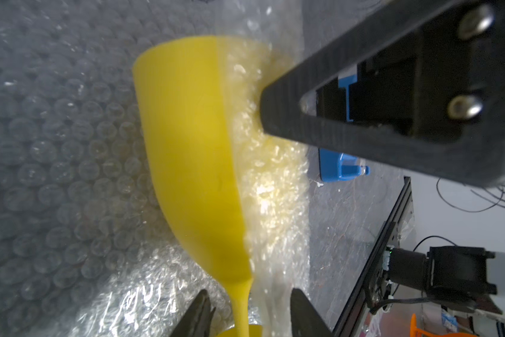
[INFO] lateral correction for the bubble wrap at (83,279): Left.
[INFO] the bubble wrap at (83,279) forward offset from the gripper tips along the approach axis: 8 millimeters.
